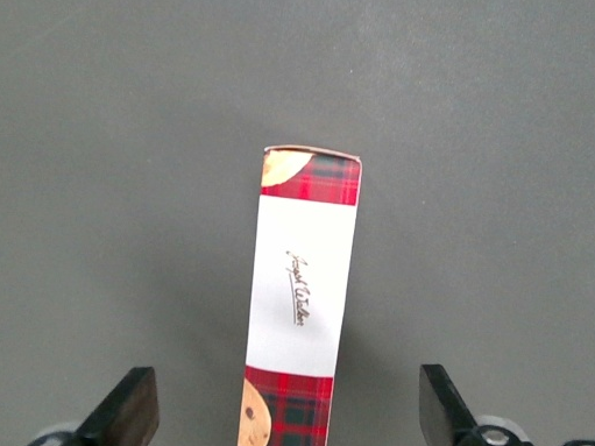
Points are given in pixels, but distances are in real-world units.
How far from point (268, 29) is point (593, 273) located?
0.235 meters

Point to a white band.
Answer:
(297,323)

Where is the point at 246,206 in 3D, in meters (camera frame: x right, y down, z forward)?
(-0.030, -0.010, 0.270)

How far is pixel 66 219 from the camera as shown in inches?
11.11

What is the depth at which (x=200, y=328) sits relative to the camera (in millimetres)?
283

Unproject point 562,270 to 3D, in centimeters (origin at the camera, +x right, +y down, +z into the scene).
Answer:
(15.6, 2.8, 25.7)

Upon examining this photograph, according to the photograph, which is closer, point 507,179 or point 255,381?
point 255,381

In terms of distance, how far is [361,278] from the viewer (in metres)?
0.269

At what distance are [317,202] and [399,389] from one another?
0.508 ft

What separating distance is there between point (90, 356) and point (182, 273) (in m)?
0.083

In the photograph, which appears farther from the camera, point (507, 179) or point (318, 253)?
point (507, 179)

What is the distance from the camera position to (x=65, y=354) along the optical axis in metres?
0.294

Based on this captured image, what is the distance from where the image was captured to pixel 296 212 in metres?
0.185

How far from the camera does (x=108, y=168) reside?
0.904 feet

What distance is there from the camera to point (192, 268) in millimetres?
278

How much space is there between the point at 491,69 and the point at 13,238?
303mm

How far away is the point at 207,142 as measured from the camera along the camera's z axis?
0.268m

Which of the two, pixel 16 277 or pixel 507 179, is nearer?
pixel 507 179
